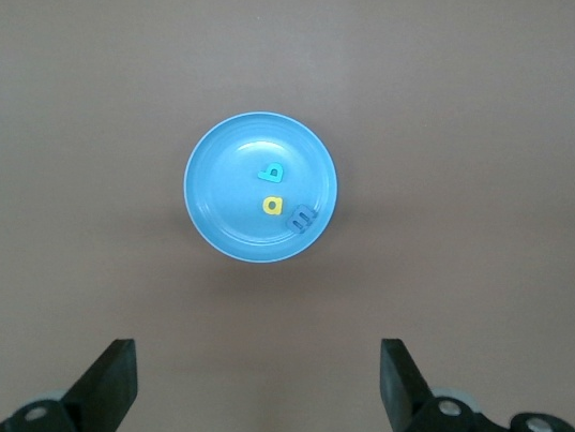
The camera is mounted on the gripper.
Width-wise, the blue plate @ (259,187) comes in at 7.8 in.
